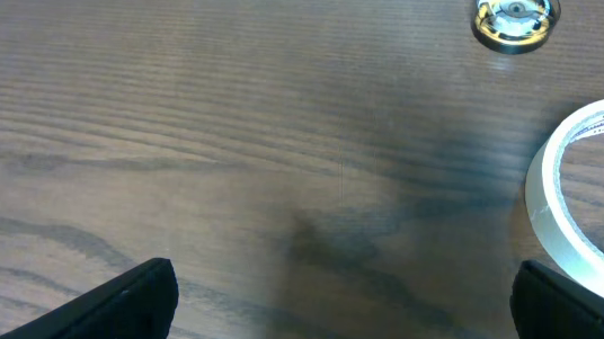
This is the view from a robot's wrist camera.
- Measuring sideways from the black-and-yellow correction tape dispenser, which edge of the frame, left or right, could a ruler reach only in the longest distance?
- Left
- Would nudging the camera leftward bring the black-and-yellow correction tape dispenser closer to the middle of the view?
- No
